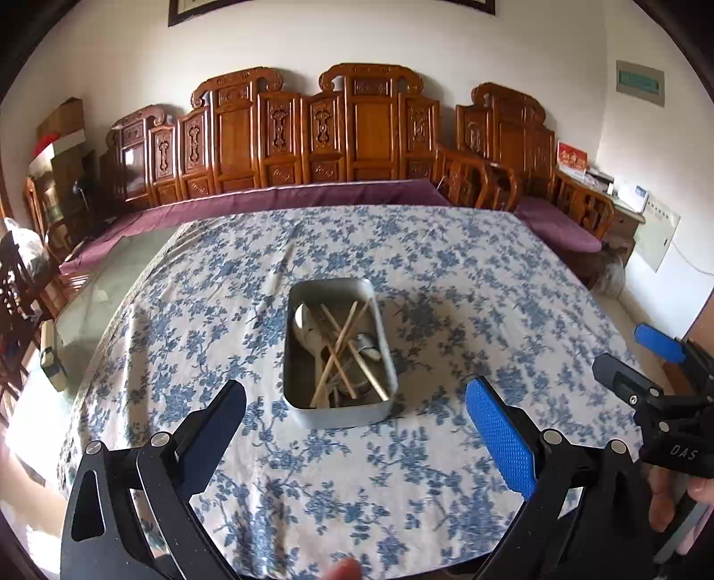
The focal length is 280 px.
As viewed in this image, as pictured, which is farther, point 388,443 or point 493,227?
point 493,227

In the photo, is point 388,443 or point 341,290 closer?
point 388,443

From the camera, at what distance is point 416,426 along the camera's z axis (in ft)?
0.971

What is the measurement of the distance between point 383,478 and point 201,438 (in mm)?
240

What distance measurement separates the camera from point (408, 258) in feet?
1.825

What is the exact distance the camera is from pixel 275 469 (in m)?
0.252

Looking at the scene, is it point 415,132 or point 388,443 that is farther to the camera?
point 415,132

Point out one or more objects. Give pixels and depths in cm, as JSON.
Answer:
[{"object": "spoon", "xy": [306, 324], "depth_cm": 35.4}]

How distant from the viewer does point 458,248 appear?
0.595 m

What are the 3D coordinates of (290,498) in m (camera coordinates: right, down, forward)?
(-0.069, 0.204, 0.229)

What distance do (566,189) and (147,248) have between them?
1.991 metres

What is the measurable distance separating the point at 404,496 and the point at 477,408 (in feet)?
0.668

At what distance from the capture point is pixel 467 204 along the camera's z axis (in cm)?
98.1

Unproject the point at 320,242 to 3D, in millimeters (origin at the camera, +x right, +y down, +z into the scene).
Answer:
(-81, -137, 601)

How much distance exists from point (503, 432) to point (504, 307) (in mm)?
429

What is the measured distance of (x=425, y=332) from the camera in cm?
40.6

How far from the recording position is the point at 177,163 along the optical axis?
1143 millimetres

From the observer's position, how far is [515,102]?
1.055 metres
